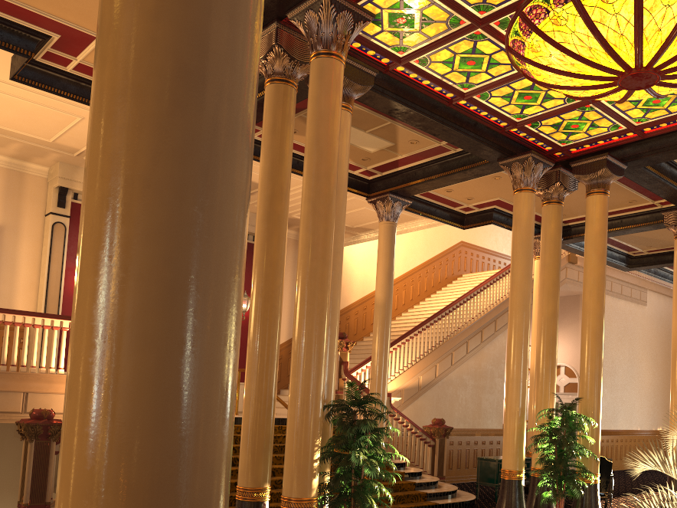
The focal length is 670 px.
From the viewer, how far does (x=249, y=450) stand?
6.91 meters

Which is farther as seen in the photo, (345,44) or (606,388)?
(606,388)

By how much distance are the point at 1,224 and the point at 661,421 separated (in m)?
21.6

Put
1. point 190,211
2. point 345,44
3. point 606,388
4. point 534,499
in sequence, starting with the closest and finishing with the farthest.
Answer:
1. point 190,211
2. point 345,44
3. point 534,499
4. point 606,388

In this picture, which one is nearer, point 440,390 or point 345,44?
point 345,44

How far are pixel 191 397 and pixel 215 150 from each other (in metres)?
0.51

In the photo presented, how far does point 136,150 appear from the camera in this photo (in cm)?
139

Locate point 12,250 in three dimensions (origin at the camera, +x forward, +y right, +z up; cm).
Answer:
(1364, -634, 1)

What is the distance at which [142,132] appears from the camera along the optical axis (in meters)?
1.40

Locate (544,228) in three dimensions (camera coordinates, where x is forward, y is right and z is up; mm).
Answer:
(11242, 3469, 427)

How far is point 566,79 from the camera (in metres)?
8.05

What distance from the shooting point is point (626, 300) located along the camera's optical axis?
72.2 feet

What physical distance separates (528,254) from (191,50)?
9.66 metres

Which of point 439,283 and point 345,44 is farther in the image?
point 439,283

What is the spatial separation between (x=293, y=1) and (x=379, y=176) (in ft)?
19.7

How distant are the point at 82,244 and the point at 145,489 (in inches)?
20.4

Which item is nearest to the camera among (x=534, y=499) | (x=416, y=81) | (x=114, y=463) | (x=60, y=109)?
(x=114, y=463)

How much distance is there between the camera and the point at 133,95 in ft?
4.66

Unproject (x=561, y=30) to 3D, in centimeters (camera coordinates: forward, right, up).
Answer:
(731, 232, 232)

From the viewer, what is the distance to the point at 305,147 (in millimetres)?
7054

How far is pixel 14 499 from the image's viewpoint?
13666mm

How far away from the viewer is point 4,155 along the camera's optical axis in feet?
45.1

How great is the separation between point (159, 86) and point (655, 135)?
34.1ft
